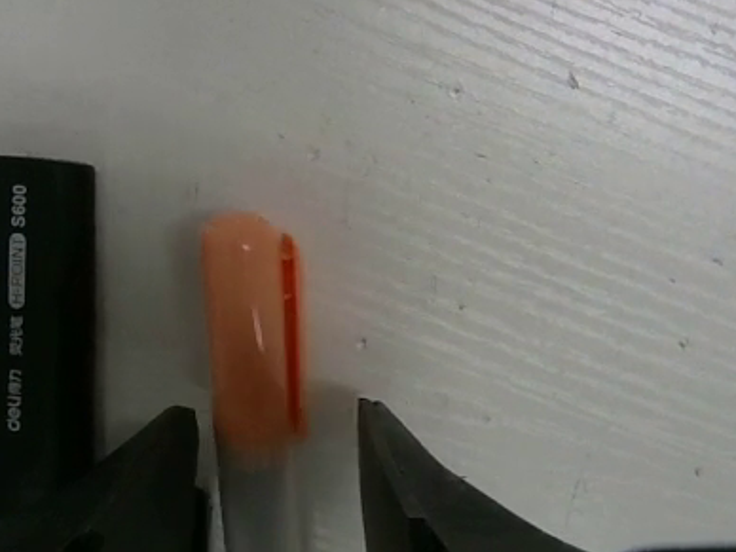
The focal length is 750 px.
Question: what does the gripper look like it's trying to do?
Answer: it looks like it's lining up to grab the marker with the orange cap.

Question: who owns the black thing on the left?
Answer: i can't tell who owns it from the photo.

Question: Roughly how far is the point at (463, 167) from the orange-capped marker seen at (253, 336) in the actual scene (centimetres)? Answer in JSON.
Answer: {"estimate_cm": 5.1}

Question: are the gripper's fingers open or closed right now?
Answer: they're open, with a gap between them.

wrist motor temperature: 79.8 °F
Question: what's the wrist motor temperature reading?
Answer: 79.8 °F

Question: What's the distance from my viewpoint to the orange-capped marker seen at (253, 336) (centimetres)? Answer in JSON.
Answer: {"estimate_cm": 14.1}

